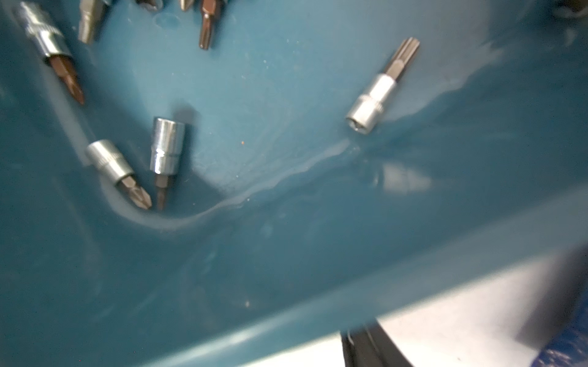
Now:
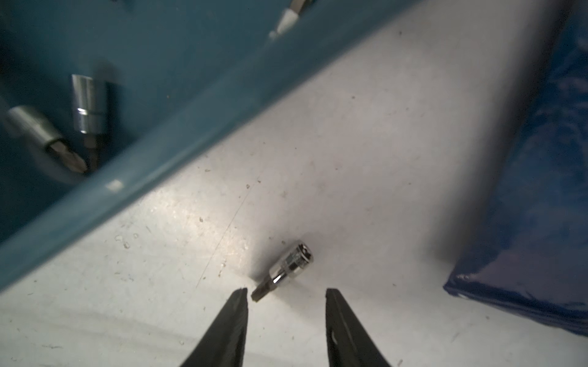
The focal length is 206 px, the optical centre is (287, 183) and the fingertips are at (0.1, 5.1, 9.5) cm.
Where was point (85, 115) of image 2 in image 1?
[162, 157]
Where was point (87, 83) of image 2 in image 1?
[169, 127]
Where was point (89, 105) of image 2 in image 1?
[167, 148]
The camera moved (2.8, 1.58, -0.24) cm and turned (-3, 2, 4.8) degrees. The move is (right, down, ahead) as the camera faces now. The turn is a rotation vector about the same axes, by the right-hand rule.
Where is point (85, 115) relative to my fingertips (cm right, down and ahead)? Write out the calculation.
In image 1: (162, 157)
Lens distortion: small
With the camera's turn undone = (162, 157) rotated by (3, -2, -4.8) degrees = (149, 156)
Shift in x = 149 - 85 = 64 px
Pixels from centre = 149 - 287 = -138 px
Depth = (focal length * move right - pixels from centre * move ahead) / shift = (206 * 2.8 - (-138) * (-0.24)) / 64 = (576.8 - 33.12) / 64 = 543.68 / 64 = 8.5 cm
Right of the camera ~ -8.4 cm
Down from the camera ~ -2.6 cm
From the fingertips = (right, down, depth) - fingertips = (-8.4, -2.6, 8.5) - (0.1, 5.1, 9.5) = (-8.5, -7.7, -1.0) cm
Between the fingers? no
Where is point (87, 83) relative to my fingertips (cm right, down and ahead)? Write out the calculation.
In image 1: (169, 127)
Lens distortion: small
With the camera's turn undone = (169, 127) rotated by (3, -2, -4.8) degrees = (152, 125)
Shift in x = 152 - 87 = 65 px
Pixels from centre = 152 - 287 = -135 px
Depth = (focal length * move right - pixels from centre * move ahead) / shift = (206 * 2.8 - (-135) * (-0.24)) / 65 = (576.8 - 32.4) / 65 = 544.4 / 65 = 8.4 cm
Right of the camera ~ -8.2 cm
Down from the camera ~ -3.8 cm
From the fingertips = (right, down, depth) - fingertips = (-8.2, -3.8, 8.4) - (0.1, 5.1, 9.5) = (-8.3, -8.9, -1.1) cm
Between the fingers? no
